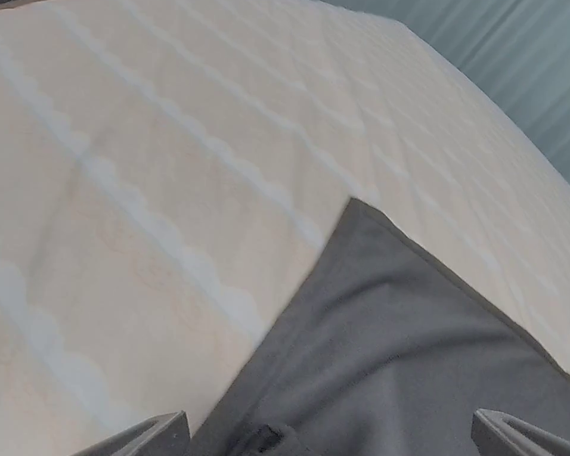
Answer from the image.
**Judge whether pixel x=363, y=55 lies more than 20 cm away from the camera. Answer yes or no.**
Yes.

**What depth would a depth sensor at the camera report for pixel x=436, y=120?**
Depth: 46.4 cm.

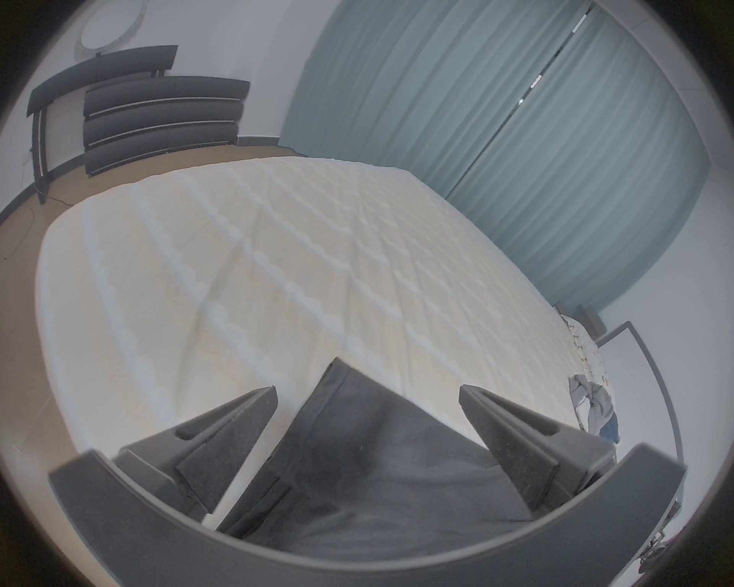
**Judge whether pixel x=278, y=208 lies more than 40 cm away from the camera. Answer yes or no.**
No.

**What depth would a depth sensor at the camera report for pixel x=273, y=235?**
Depth: 24.1 cm.

